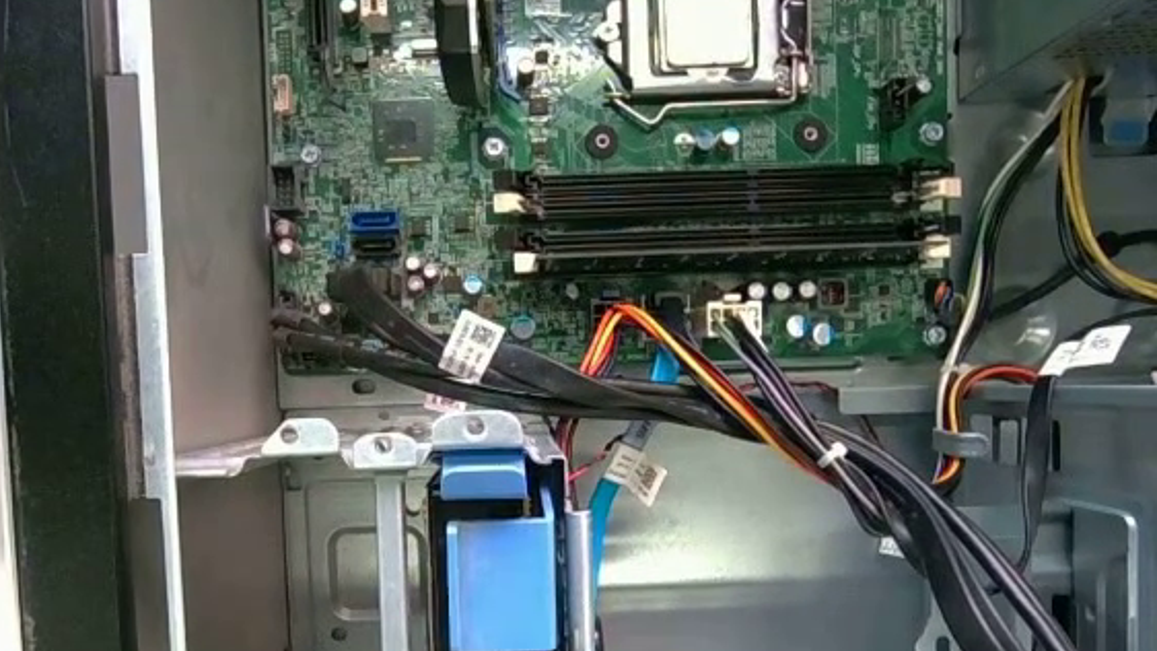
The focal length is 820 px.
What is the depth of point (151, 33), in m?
0.144
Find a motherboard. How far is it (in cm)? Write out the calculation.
Pixel: (550, 124)
Edge pixels: (270, 144), (945, 144)
Size in the image = 945 - 270 = 675 px
Physical size ~ 24.3 cm
Distance = focal length * physical size / size in the image = 820 * 24.3 / 675 = 29.5 cm
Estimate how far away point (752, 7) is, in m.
0.285
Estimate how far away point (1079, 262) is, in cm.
26.9
